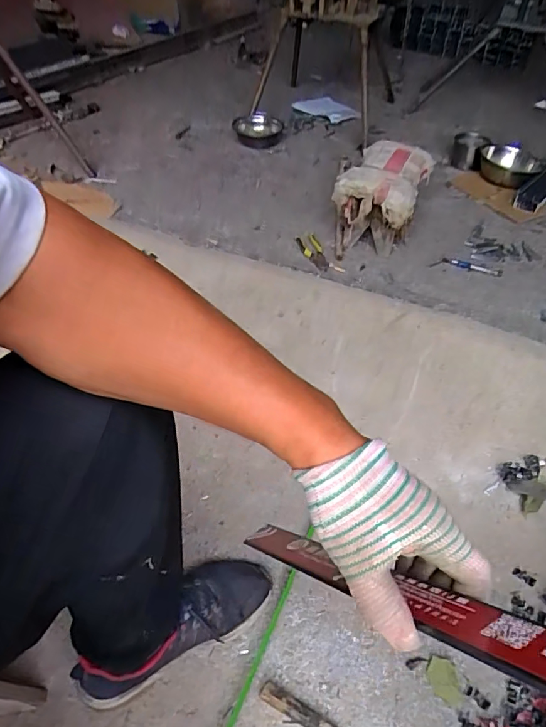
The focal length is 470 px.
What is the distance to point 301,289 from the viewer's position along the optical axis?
1.240 metres

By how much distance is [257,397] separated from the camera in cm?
28.9

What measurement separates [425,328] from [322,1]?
78.09 inches

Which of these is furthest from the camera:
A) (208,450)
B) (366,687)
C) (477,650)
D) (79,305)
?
(208,450)

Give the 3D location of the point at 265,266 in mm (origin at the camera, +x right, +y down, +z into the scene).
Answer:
(-18, -271, 1398)

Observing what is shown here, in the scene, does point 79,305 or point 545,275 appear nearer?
point 79,305

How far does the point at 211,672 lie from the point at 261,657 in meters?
0.073

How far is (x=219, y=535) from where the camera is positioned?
2.544 ft

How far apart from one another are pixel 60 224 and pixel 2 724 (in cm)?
67.7

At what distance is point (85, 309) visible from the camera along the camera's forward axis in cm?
28.2

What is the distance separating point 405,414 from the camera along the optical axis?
37.42 inches

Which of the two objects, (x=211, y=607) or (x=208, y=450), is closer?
(x=211, y=607)

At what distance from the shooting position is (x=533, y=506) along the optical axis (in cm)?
77.4

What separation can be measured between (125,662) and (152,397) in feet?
1.344

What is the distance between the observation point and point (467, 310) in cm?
121.6

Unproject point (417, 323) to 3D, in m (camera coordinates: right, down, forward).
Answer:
(0.344, -0.090, 1.109)

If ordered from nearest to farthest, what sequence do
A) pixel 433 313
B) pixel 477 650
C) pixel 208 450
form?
1. pixel 477 650
2. pixel 208 450
3. pixel 433 313

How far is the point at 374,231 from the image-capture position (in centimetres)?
141.4

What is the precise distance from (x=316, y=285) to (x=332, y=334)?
213 mm

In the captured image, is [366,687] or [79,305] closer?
[79,305]

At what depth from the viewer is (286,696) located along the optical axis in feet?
1.924

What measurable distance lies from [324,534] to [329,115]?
2.475 m

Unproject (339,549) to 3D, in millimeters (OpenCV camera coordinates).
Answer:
(42, 117, 280)
